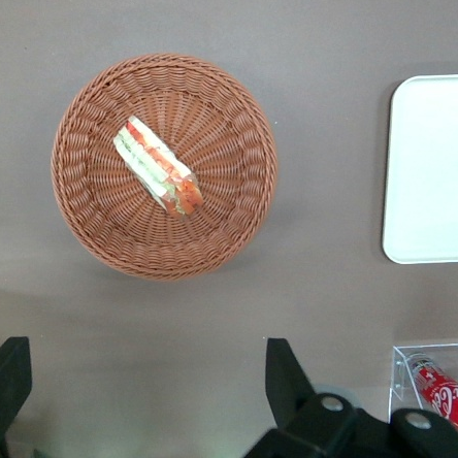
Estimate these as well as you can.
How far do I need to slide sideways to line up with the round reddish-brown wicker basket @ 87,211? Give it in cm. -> Approximately 11.7 cm left.
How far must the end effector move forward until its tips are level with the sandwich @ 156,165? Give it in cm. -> 31.3 cm.
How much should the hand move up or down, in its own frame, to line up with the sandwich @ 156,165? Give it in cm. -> It's 5.9 cm up.
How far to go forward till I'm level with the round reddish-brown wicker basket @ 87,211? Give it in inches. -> Still 15.8 in.
